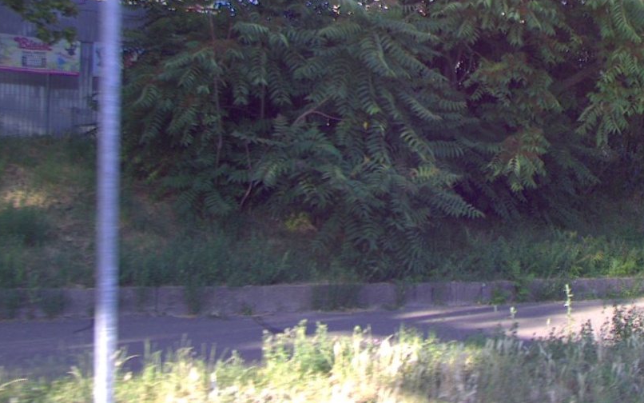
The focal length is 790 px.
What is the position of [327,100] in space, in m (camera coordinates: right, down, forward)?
(0.08, -1.30, 10.61)

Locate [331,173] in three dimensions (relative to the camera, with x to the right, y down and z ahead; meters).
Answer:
(0.13, -0.33, 9.91)

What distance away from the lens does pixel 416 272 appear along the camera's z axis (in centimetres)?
1056

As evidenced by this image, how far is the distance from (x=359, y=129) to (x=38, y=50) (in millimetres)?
6832

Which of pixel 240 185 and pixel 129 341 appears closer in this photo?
pixel 129 341

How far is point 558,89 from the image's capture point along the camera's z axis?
13.3m

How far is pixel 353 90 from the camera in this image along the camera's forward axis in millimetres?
10135

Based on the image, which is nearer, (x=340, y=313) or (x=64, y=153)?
(x=340, y=313)

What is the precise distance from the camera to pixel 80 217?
11.2m

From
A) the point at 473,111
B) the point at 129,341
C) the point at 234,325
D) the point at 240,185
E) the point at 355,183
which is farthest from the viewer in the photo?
the point at 473,111

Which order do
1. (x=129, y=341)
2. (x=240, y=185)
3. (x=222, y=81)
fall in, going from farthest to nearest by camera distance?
1. (x=240, y=185)
2. (x=222, y=81)
3. (x=129, y=341)

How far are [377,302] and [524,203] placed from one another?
554 centimetres

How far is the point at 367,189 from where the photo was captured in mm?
9393

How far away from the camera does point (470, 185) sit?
46.2ft

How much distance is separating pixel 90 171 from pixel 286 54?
349 cm

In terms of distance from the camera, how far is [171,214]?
11.9 meters

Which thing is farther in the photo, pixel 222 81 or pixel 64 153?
pixel 64 153

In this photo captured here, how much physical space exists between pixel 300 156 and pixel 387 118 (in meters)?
1.27

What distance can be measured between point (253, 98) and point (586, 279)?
606cm

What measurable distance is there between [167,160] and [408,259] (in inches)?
153

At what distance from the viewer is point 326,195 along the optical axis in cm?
996

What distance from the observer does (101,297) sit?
29.5 ft

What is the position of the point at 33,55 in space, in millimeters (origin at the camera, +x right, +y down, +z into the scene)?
(-4966, -2424, 14255)
